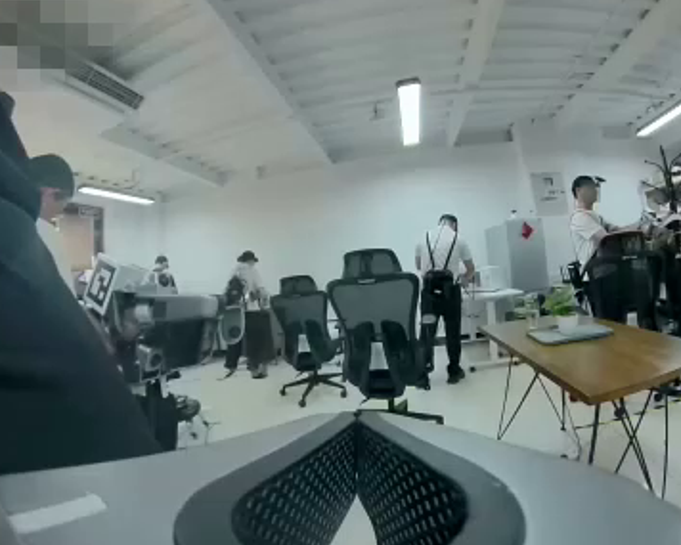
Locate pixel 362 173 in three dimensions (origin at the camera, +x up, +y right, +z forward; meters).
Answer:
(1.389, 0.299, 3.897)

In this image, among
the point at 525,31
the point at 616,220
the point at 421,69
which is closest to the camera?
the point at 525,31

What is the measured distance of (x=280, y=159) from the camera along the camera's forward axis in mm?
4041

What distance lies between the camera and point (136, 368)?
0.287 meters

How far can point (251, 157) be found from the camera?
388.3 centimetres

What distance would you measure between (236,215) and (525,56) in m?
4.158

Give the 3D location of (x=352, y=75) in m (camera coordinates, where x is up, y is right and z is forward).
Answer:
(1.805, 0.094, 2.347)

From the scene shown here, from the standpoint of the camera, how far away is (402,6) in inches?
61.03

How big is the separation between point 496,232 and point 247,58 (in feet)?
10.057

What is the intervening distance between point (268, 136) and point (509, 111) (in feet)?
10.017

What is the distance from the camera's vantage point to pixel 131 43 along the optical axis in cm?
149.3

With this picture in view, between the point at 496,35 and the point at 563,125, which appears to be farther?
the point at 563,125

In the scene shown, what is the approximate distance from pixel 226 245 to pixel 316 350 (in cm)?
268.2

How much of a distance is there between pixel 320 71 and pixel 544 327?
2.591 meters

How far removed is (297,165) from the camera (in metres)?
4.110

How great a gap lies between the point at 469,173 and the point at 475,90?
1427 millimetres

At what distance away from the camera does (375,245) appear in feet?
12.624

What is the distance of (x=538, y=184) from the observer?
3.163 metres

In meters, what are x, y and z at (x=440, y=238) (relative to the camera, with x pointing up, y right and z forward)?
(0.303, 0.875, 2.421)

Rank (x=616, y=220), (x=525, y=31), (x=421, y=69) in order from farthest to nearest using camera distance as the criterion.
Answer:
(x=616, y=220)
(x=421, y=69)
(x=525, y=31)

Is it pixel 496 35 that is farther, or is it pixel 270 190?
pixel 270 190

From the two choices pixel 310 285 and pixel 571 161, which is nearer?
pixel 310 285

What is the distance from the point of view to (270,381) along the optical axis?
3.016 meters
